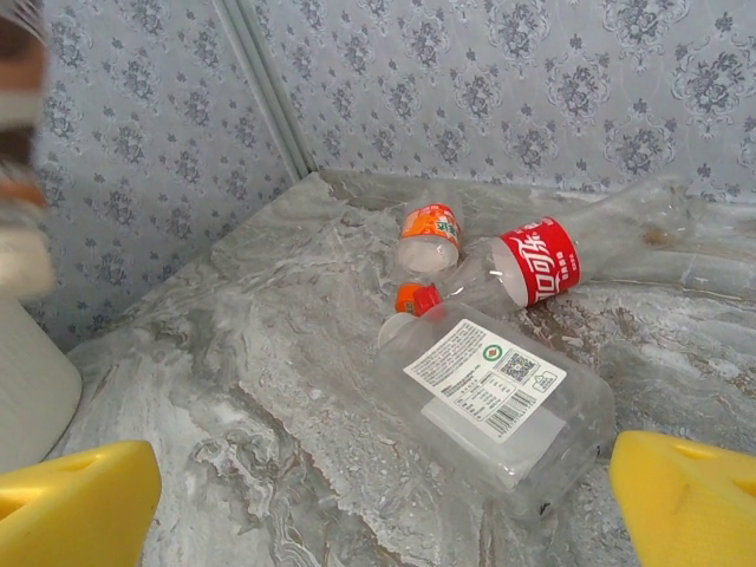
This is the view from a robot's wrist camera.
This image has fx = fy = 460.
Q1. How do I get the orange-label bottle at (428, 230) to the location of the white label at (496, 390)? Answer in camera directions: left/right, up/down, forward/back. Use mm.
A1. right 24, then down 113, then back 157

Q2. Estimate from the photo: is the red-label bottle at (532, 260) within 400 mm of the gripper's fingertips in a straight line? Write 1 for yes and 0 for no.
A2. 1

